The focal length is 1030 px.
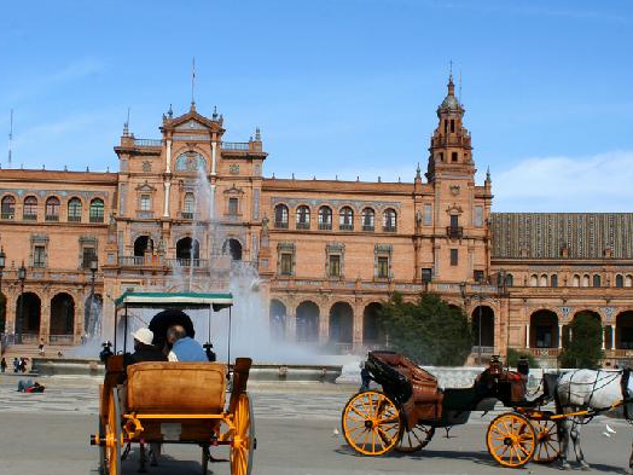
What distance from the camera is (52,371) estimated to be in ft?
123

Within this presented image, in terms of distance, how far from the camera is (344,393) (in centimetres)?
3622

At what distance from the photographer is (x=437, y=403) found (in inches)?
605

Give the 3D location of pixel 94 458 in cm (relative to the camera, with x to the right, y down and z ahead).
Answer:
(-306, 305, 1407)

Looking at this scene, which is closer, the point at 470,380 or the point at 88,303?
the point at 470,380

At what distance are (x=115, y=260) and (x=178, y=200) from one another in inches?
276

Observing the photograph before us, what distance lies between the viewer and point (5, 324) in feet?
250

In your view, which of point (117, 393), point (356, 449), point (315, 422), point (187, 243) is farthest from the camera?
point (187, 243)

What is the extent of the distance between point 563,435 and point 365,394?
292cm

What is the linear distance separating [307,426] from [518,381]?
712 cm

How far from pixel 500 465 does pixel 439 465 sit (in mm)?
932

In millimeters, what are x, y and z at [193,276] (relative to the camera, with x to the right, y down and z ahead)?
(-8843, 2786, 74180)

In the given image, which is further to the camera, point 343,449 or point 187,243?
point 187,243

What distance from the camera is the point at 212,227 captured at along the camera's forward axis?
77935 mm

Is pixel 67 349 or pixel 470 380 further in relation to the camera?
pixel 67 349

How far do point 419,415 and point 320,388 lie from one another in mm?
22242

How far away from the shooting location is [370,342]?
79.6 metres

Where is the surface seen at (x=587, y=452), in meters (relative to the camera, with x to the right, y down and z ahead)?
(4.64, 3.69, 17.87)

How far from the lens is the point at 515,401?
49.9 ft

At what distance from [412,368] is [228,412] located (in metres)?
4.93

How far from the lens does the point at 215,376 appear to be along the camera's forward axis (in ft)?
36.2

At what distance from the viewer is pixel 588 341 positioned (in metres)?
70.3

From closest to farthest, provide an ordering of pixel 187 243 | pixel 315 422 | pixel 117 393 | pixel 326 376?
pixel 117 393 < pixel 315 422 < pixel 326 376 < pixel 187 243
